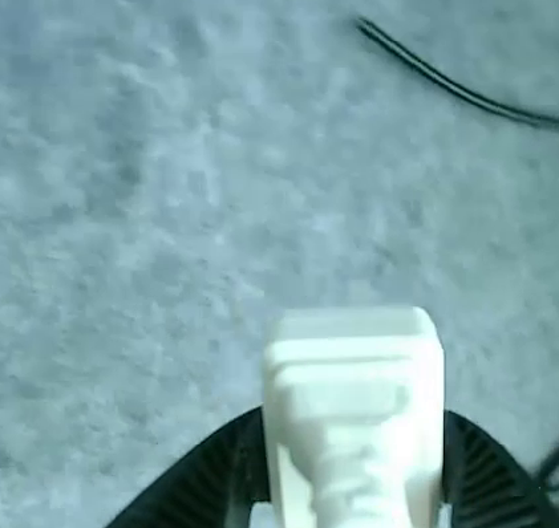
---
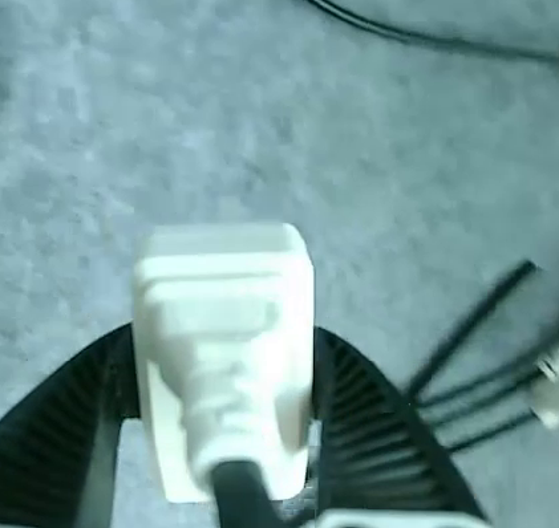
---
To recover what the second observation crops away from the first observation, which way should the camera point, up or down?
up
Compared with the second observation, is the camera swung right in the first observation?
no
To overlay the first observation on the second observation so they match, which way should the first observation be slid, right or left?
left
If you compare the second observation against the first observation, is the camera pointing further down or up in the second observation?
down
